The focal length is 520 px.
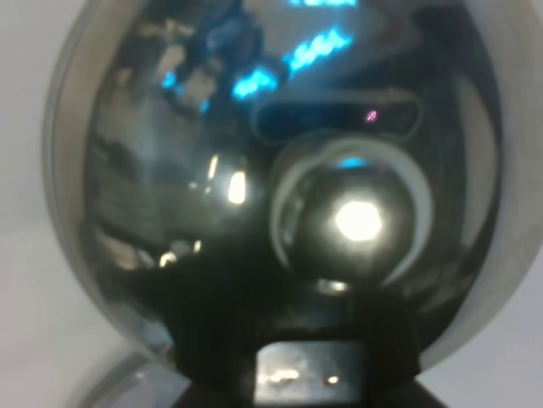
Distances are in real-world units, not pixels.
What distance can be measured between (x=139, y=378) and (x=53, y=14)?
178mm

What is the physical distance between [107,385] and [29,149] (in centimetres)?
13.9

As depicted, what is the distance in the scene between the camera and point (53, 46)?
0.161 m

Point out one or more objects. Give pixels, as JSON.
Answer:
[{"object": "stainless steel teapot", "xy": [213, 170]}]

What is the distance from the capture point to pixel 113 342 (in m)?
0.249

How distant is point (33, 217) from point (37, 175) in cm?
1.6

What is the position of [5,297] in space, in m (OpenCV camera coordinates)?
(-0.099, 0.034, 0.193)

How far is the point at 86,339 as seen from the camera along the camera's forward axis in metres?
0.235

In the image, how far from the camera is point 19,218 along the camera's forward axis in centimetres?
18.2

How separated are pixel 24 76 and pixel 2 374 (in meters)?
0.123

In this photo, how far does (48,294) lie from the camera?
207 millimetres

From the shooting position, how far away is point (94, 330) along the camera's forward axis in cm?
23.6

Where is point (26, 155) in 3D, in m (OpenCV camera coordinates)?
(-0.081, -0.016, 0.172)

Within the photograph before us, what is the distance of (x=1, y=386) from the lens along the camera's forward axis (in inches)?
8.37

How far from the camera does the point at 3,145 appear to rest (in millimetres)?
164
